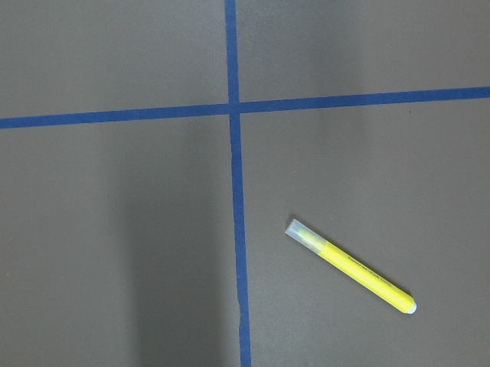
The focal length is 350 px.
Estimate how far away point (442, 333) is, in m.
0.33
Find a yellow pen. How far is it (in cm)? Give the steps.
Position in the image: (402, 301)
Endpoints: (289, 225), (415, 310)
Apparent size = sqrt((415 - 289)^2 + (310 - 225)^2) = 152 px
Actual size ≈ 13.6 cm
Depth = focal length * actual size / apparent size = 350 * 13.6 / 152 = 31.3 cm
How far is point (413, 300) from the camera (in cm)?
32.1
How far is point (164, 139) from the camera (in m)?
0.34
